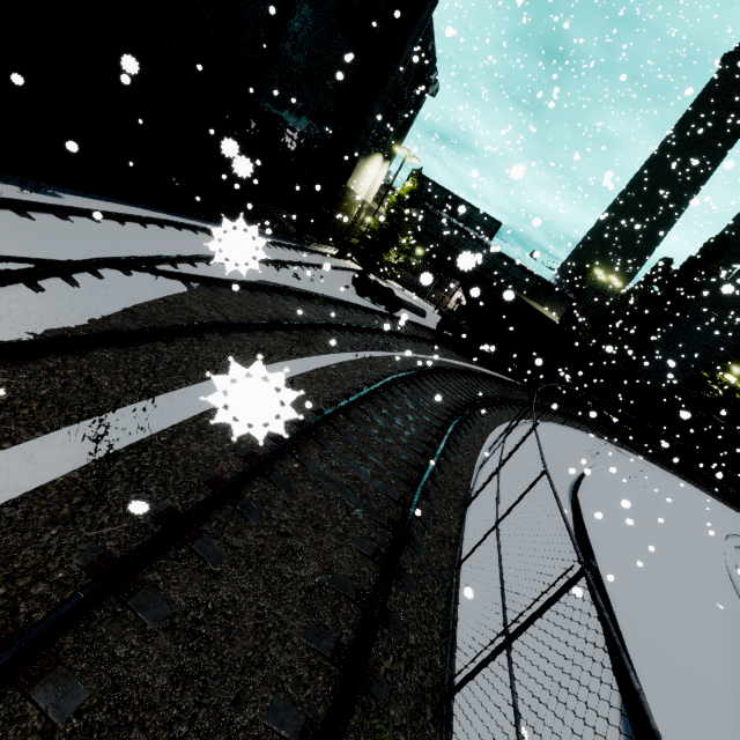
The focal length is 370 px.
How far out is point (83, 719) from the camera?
229 centimetres

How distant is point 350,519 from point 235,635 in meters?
2.12

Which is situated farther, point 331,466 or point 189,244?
point 189,244

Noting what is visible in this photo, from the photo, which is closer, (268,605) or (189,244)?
(268,605)

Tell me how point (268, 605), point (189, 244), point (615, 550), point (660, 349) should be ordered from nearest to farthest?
1. point (268, 605)
2. point (615, 550)
3. point (189, 244)
4. point (660, 349)

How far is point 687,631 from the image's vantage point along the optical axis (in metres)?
7.37

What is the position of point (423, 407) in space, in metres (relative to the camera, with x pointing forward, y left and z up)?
(10.38, -1.51, -1.05)

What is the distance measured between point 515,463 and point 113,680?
34.2 ft

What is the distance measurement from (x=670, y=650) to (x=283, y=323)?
10078mm

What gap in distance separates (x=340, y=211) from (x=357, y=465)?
28.6 metres

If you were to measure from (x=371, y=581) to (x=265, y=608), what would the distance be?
1361mm

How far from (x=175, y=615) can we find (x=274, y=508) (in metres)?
1.58

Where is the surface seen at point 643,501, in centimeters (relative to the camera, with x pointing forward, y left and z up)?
(1469, -1085, -521)

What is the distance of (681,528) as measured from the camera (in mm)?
14164

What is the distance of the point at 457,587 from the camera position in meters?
5.18

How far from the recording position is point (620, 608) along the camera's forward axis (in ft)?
22.2

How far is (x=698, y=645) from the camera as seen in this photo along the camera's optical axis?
714 centimetres

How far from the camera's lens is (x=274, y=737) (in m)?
2.69

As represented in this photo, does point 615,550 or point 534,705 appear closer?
point 534,705

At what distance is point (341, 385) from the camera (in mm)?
8656

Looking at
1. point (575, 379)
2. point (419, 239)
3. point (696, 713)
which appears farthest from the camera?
point (419, 239)

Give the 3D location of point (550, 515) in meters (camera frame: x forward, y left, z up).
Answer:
(9.12, -4.46, -3.58)

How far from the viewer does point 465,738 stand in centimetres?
354
